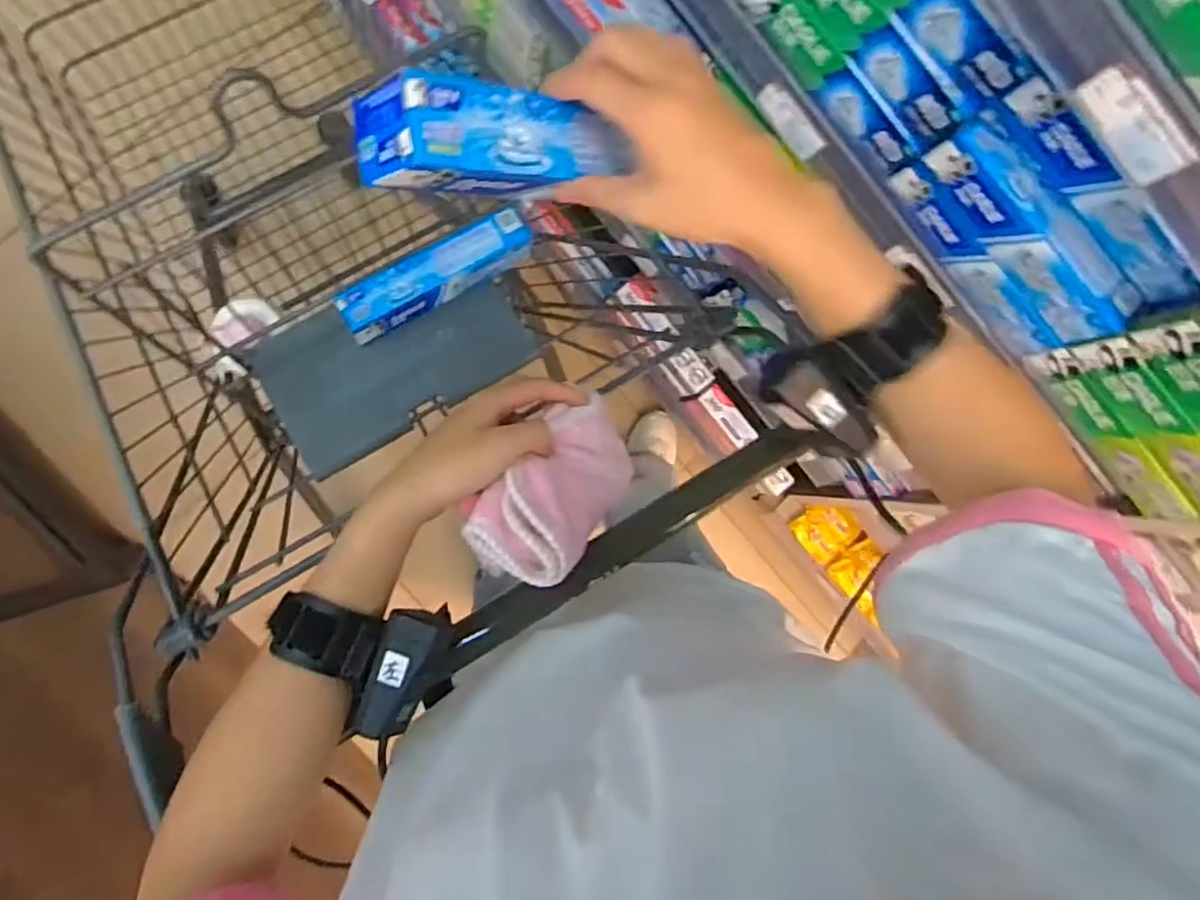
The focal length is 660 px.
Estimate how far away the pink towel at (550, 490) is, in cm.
42.9
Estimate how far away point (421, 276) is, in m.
0.642
